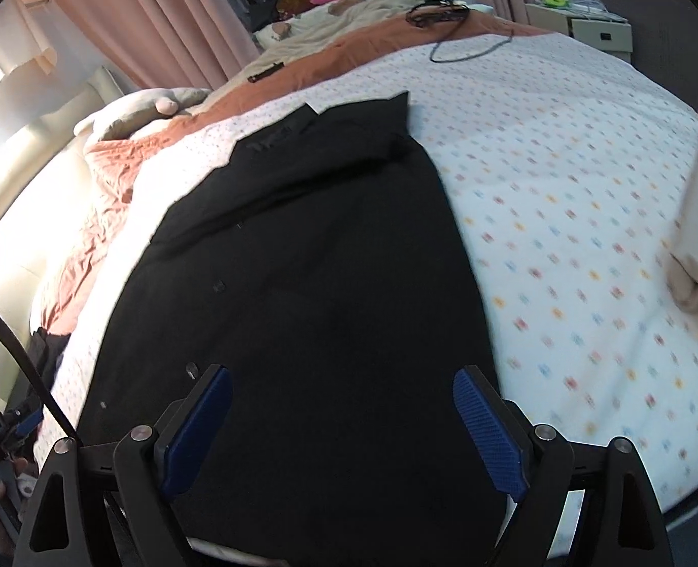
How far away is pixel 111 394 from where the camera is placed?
0.28 meters

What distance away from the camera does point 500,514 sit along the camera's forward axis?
12.8 cm

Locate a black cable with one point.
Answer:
(450, 61)

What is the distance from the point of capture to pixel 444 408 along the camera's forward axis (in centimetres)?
18.3

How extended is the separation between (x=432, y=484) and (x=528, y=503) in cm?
12.9

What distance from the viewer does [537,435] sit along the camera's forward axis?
0.225ft

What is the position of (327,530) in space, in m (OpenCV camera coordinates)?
(-0.012, 0.149, 0.148)

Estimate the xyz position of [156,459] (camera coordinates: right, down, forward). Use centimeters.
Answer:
(-4.8, 4.4, 5.9)

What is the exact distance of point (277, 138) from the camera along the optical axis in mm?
483

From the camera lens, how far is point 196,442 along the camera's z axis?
75 mm

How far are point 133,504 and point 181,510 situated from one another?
8.14 inches

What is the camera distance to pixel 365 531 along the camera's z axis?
14.4 centimetres

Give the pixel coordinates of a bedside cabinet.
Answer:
(595, 27)

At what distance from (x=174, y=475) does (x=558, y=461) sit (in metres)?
0.10

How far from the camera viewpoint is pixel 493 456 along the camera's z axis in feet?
0.24
